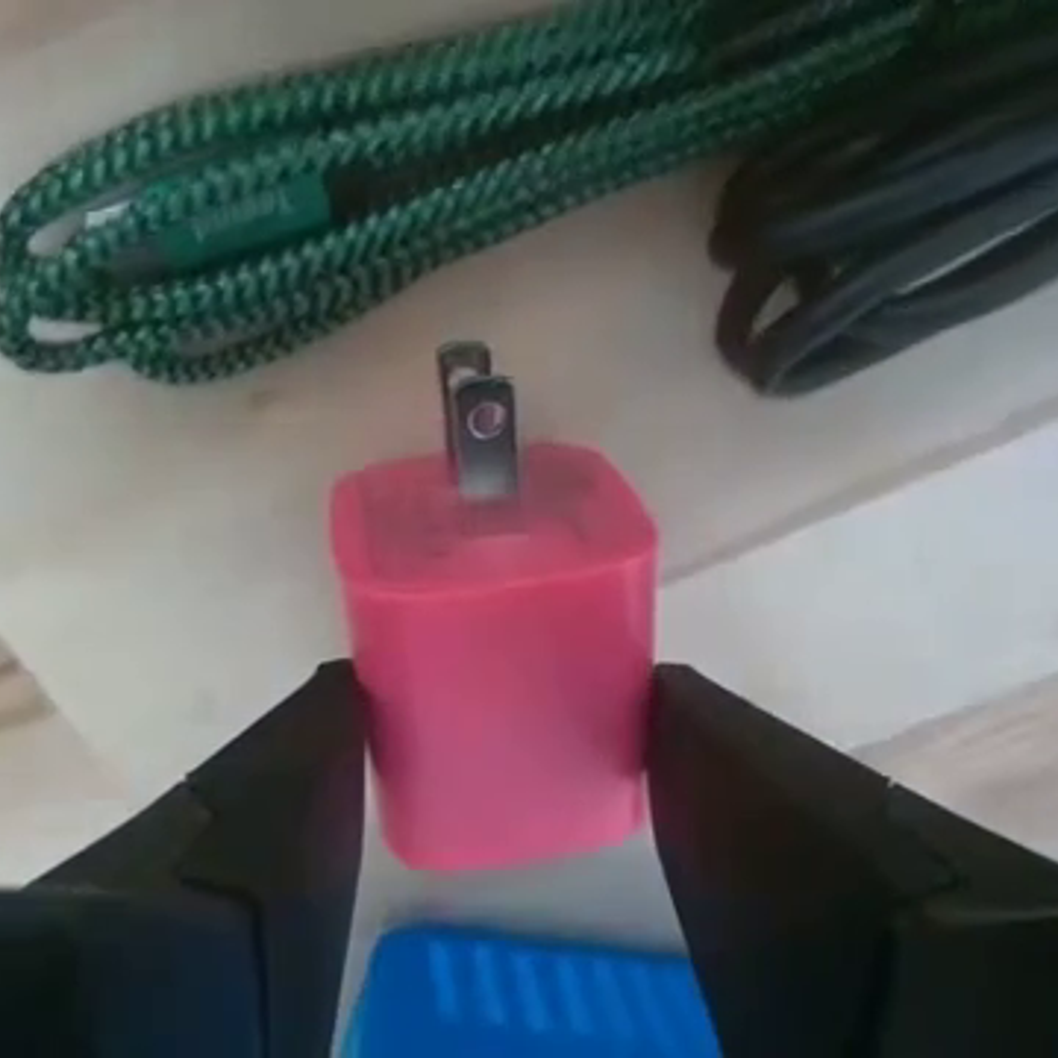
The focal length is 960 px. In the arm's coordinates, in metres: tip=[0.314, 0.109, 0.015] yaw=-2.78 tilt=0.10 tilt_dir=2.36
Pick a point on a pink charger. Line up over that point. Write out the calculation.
Pink charger: pixel (492, 533)
Spot straight below the gripper: (506, 700)
Offset right in the picture ≈ -0.003 m
Offset up in the picture ≈ 0.023 m
Picture right, in the arm's axes = (cos(yaw), sin(yaw)) = (cos(-2.78), sin(-2.78)) = (-0.935, -0.354)
Picture up, in the arm's axes = (-sin(yaw), cos(yaw)) = (0.354, -0.935)
Move = offset right × picture right + offset up × picture up = -0.003 × (-0.935, -0.354) + 0.023 × (0.354, -0.935) = (0.011, -0.020) m
Goal = tip + move = (0.314, 0.109) + (0.011, -0.020) = (0.325, 0.089) m
Distance to move = √(0.011² + (-0.020)²) = 0.023 m
Lined up before moving (within 0.02 m)? 0.023 ≥ 0.02, so no
